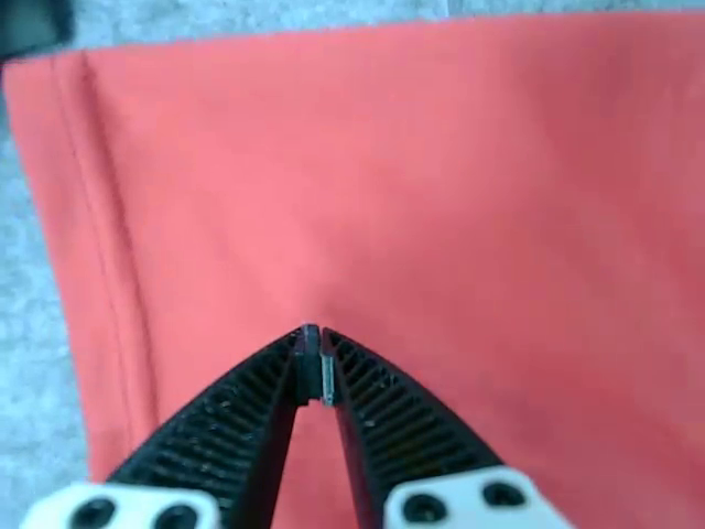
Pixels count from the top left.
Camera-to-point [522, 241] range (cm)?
14.0 cm

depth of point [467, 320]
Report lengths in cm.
14.2 cm

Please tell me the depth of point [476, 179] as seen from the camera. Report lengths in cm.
13.8 cm

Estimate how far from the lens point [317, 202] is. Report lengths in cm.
13.8 cm

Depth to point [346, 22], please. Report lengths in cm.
13.3 cm

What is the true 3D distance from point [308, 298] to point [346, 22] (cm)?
7.5 cm

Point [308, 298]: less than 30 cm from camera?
Yes

